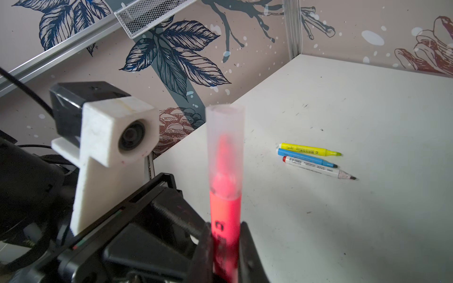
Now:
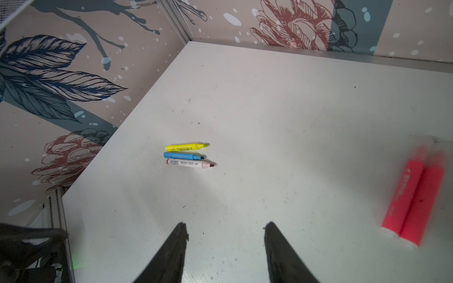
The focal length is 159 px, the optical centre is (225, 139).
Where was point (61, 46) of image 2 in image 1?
[203, 33]
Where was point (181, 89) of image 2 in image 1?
[293, 94]
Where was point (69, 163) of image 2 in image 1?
[165, 133]
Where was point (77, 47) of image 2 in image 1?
[212, 37]
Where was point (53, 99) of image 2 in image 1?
[179, 74]
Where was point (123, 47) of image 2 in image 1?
[243, 46]
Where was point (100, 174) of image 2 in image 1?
[195, 151]
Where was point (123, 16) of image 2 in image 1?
[254, 19]
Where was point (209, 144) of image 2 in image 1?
[341, 154]
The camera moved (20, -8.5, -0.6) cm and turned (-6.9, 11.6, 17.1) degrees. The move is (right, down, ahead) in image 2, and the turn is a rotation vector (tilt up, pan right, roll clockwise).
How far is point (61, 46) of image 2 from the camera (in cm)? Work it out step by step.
Same point in image 1: (203, 33)
Lens distortion: small, but non-square pixels can throw off triangulation
Estimated depth ≈ 46.1 cm
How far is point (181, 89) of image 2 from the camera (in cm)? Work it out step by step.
Same point in image 1: (293, 94)
Lens distortion: small
With the camera's turn undone = (293, 94) rotated by (6.9, -11.6, -17.1) degrees = (242, 62)
Parallax in x = 242 − 181 = 61 px
Pixels from centre = 242 − 225 = 17 px
Depth = (focal length × move right − pixels from centre × move ahead) / parallax = (159 × 20 − 17 × (-0.6)) / 61 = (3180 − (-10.2)) / 61 = 3190.2 / 61 = 52.3 cm
